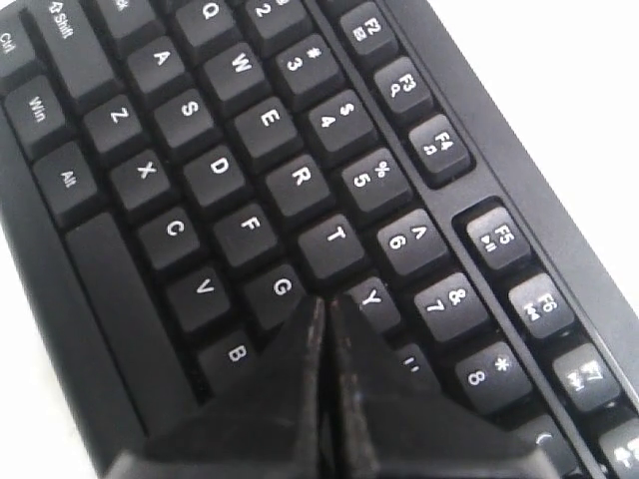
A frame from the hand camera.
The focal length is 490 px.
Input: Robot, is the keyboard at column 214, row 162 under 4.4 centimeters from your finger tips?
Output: no
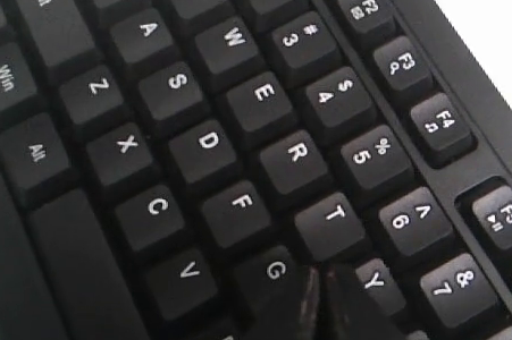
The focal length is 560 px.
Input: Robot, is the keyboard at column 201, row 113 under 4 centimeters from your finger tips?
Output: no
